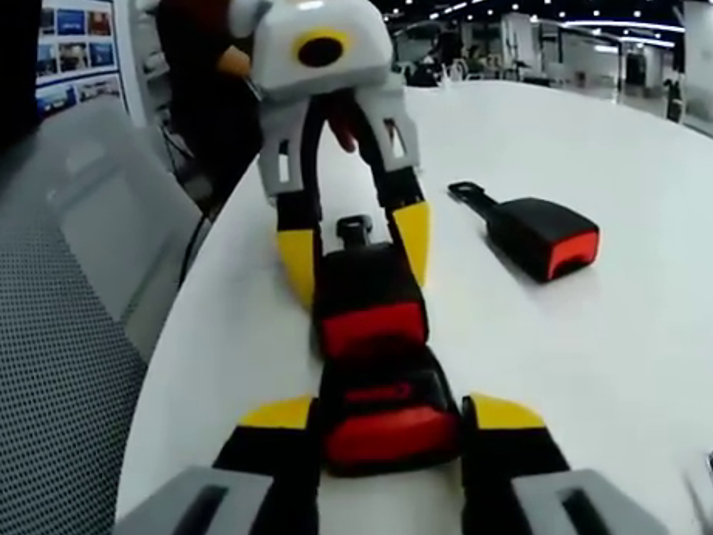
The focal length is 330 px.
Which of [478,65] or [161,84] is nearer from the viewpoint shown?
[161,84]

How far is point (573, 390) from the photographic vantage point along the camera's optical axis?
11.4 centimetres

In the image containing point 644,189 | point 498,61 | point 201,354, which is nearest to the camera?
point 201,354

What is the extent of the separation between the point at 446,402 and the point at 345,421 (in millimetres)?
35

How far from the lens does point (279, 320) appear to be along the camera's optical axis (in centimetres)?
18.9

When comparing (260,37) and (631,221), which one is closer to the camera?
(260,37)

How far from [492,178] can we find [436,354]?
0.768ft

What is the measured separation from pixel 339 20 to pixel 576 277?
0.198 meters

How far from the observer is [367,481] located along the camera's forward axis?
0.343ft

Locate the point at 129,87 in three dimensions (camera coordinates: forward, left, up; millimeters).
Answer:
(1546, 1566, 1178)

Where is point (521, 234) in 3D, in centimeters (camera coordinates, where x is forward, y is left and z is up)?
(17.9, -10.0, 2.0)

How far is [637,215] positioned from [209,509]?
13.53 inches

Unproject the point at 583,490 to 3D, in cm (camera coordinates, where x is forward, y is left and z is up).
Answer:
(4.3, -4.6, -4.8)

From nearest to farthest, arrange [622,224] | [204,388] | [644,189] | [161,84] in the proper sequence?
1. [204,388]
2. [622,224]
3. [644,189]
4. [161,84]

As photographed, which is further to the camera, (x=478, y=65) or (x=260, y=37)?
(x=478, y=65)

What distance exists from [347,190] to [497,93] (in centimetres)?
91.8

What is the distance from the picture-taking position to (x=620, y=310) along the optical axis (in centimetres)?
14.1

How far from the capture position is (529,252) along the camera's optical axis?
0.175m

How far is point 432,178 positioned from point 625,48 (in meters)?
6.354

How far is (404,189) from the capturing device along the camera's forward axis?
179 millimetres

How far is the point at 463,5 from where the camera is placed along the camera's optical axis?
428.0 centimetres

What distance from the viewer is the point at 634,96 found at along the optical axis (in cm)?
337.5

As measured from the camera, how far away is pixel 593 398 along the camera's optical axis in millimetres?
107
